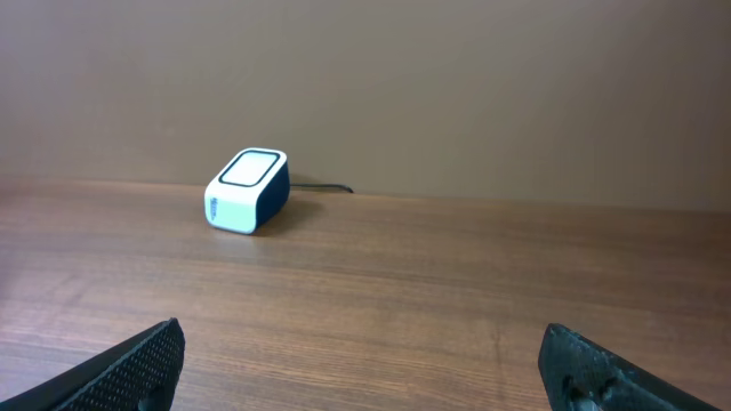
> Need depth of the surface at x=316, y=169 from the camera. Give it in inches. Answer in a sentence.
The z-distance from the camera to the surface at x=316, y=169 is 25.3 in.
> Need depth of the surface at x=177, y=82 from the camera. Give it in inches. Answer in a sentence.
The z-distance from the camera to the surface at x=177, y=82 is 24.1 in.
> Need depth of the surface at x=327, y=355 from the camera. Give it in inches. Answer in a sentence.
The z-distance from the camera to the surface at x=327, y=355 is 12.8 in.
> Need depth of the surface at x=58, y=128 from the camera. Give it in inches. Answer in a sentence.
The z-distance from the camera to the surface at x=58, y=128 is 27.1 in.
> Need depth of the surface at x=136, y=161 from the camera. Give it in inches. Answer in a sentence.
The z-distance from the camera to the surface at x=136, y=161 is 27.3 in.
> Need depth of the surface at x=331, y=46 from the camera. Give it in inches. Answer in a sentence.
The z-distance from the camera to the surface at x=331, y=46 is 21.5 in.
